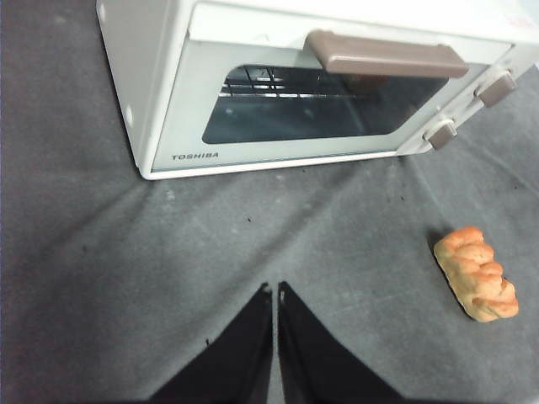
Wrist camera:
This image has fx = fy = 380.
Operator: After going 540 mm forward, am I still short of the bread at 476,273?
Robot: No
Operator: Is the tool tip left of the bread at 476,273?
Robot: Yes
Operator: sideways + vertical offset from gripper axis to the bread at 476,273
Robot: Right by 212 mm / down by 141 mm
